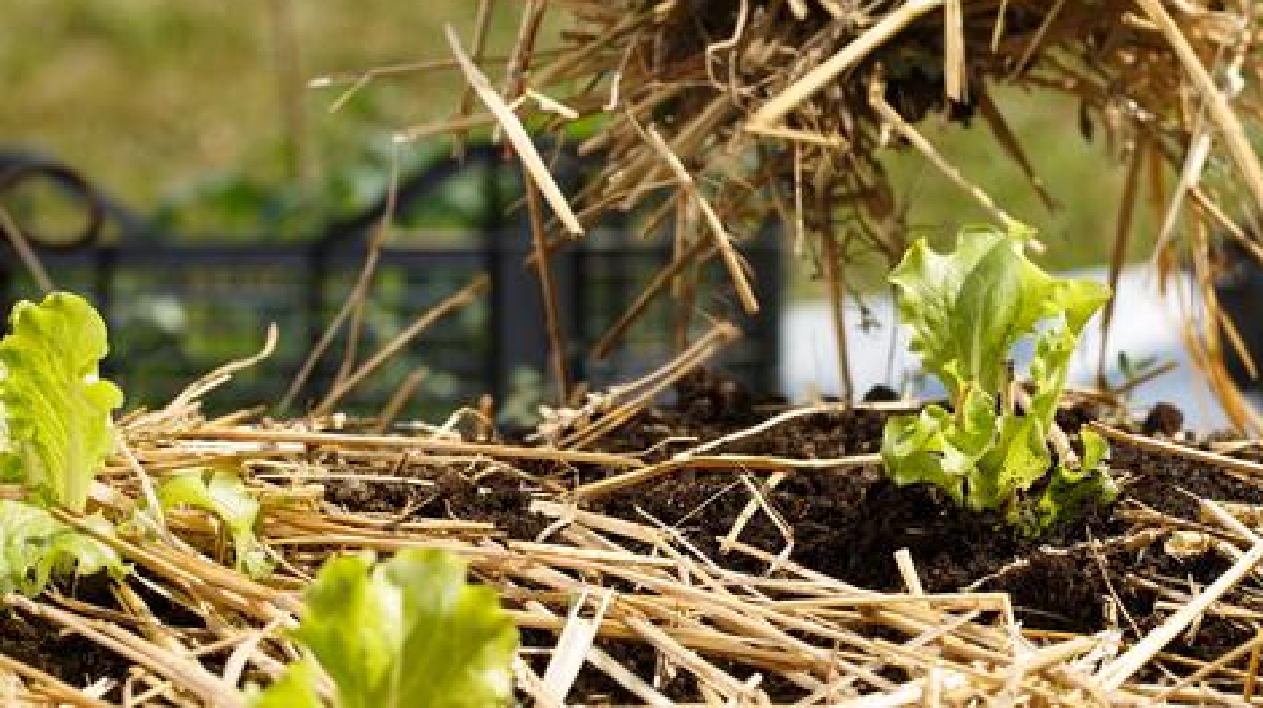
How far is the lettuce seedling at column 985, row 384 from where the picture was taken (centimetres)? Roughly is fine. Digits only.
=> 124
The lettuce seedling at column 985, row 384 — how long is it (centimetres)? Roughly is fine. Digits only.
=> 11
